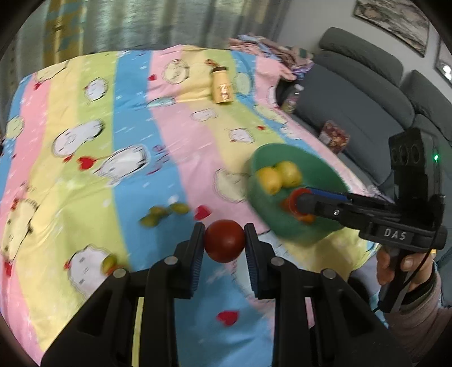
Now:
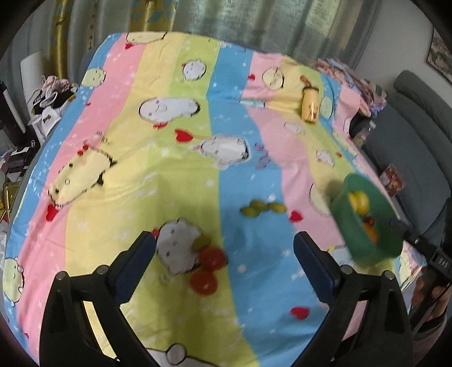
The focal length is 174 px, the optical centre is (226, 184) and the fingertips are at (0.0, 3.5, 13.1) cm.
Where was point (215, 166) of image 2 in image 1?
[109, 185]
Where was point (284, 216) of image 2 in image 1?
[189, 215]
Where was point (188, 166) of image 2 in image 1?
[87, 192]
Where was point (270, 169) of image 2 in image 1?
[165, 170]
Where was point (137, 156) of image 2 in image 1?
[50, 196]
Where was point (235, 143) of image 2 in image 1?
[132, 153]
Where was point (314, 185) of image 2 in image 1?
[221, 172]
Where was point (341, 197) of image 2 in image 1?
[251, 176]
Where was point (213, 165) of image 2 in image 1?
[108, 184]
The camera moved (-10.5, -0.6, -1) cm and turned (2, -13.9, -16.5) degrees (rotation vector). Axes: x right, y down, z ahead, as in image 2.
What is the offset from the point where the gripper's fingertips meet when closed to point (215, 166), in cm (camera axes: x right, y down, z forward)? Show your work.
Same point in image 1: (109, 185)
Lens distortion: too large to triangulate
Depth by eye ≈ 28.0 cm
Right of the camera = (x - centre x) * depth / focal length = (215 - 226) * 28.0 / 174 = -1.8 cm
Down from the camera = (y - centre y) * depth / focal length = (166 - 184) * 28.0 / 174 = -2.9 cm
From the fingertips = (right, down, depth) - fingertips = (-1.8, -2.9, 28.0) - (0.0, 3.5, 13.1) = (-1.8, -6.4, 14.9) cm
Is that point where the fingertips would close? no
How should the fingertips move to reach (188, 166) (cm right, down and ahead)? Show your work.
Same point in image 1: (87, 192)
Lens distortion: too large to triangulate
Depth by eye ≈ 27.0 cm
Right of the camera ≈ -6.1 cm
Down from the camera ≈ -2.9 cm
From the fingertips = (right, down, depth) - fingertips = (-6.1, -2.9, 27.0) - (0.0, 3.5, 13.1) = (-6.1, -6.4, 13.9) cm
Is that point where the fingertips would close? no
